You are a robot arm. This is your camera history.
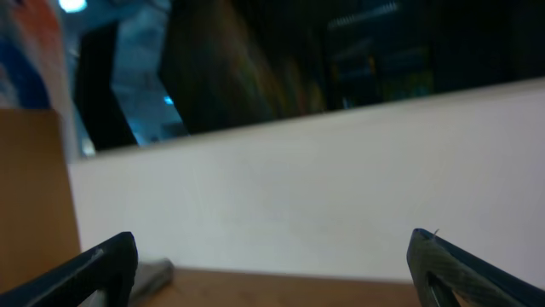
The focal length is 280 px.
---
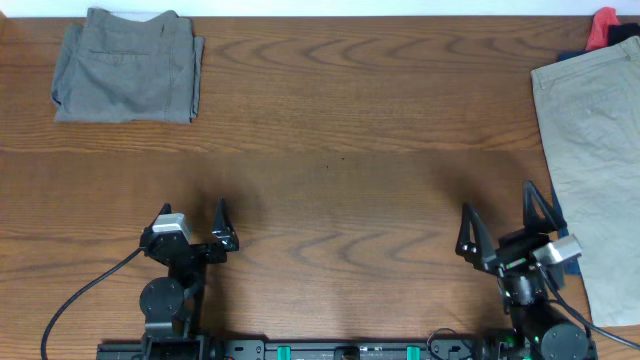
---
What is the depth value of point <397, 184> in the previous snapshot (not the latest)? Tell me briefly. 55.9cm from the camera.
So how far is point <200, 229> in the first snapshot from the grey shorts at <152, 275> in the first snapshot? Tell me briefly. It comes to 16.1cm.
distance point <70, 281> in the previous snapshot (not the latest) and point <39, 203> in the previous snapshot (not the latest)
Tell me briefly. Looks like 108.7cm.
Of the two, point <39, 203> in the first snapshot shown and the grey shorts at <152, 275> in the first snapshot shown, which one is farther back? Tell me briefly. Point <39, 203> in the first snapshot shown, I'd say.
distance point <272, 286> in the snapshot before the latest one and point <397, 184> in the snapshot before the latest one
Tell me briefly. That's roughly 36.1cm.
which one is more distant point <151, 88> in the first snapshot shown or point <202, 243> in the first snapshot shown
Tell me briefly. Point <151, 88> in the first snapshot shown is deeper.
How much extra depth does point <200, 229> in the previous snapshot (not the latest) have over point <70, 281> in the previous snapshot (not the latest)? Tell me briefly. 70.8cm.
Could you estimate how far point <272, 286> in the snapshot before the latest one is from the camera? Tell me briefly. Point <272, 286> in the snapshot before the latest one sits about 63.9cm away.
